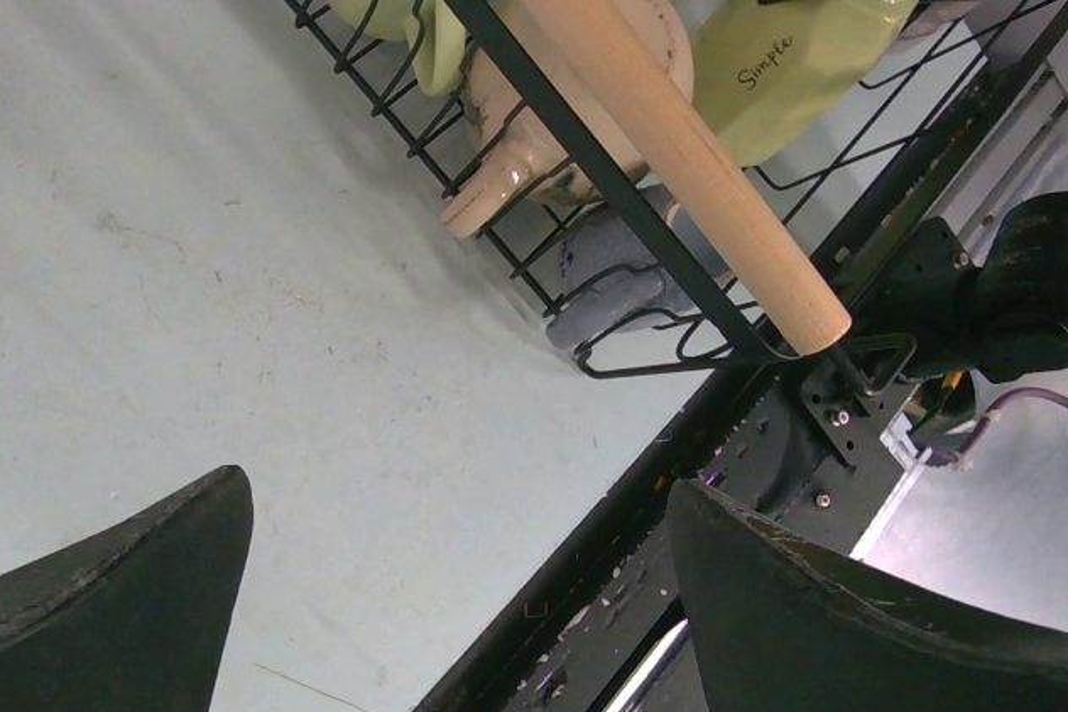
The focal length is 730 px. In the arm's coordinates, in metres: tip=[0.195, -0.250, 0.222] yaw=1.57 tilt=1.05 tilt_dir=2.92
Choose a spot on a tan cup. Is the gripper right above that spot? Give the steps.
Tan cup: pixel (526, 169)
Going straight down, the gripper lands at: (299, 500)
Error right in the picture ≈ 0.081 m
Error up in the picture ≈ 0.142 m
Picture right, in the arm's axes = (cos(yaw), sin(yaw)) = (cos(1.57), sin(1.57)) = (0.001, 1.000)
Picture up, in the arm's axes = (-sin(yaw), cos(yaw)) = (-1.000, 0.001)
Move = error right * picture right + error up * picture up = 0.081 * (0.001, 1.000) + 0.142 * (-1.000, 0.001) = (-0.142, 0.081) m
Target = tip + move = (0.195, -0.250) + (-0.142, 0.081) = (0.053, -0.169) m
Distance to move = sqrt((-0.142)^2 + 0.081^2) = 0.163 m
Lined up (within 0.02 m)? 0.163 >= 0.02, so no
